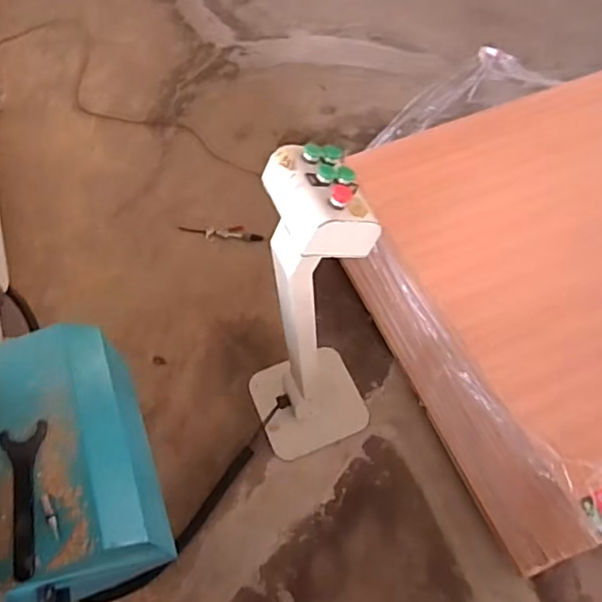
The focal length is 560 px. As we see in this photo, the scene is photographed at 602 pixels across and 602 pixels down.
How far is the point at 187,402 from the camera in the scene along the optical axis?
68.61 inches

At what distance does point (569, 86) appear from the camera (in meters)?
2.141

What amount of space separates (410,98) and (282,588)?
2069 millimetres

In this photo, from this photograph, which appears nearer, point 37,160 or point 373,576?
point 373,576

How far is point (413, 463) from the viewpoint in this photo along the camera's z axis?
64.70 inches

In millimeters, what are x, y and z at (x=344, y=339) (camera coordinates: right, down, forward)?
(149, 133, 1908)

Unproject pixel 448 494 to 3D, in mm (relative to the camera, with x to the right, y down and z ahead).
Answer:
(423, 555, 1587)

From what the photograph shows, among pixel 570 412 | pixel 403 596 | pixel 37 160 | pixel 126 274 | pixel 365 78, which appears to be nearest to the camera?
pixel 403 596

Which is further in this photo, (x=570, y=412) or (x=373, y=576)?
(x=570, y=412)

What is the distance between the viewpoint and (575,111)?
2.079 meters

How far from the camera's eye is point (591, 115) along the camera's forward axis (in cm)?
206.5

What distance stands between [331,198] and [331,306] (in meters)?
1.000

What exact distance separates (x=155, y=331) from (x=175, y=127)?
3.297 ft

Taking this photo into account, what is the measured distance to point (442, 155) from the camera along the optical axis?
6.406 feet

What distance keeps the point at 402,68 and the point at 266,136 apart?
81.3 cm

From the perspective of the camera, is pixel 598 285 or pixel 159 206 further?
pixel 159 206

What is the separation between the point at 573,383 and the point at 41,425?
146.3cm

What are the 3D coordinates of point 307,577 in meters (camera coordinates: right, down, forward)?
(0.017, 0.734, 1.465)

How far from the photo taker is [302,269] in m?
1.065

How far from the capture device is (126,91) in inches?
101.67

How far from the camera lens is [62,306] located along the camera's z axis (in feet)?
6.588

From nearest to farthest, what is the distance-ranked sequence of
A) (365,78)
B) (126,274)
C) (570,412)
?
(570,412) → (126,274) → (365,78)

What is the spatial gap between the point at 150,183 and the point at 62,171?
1.201 feet
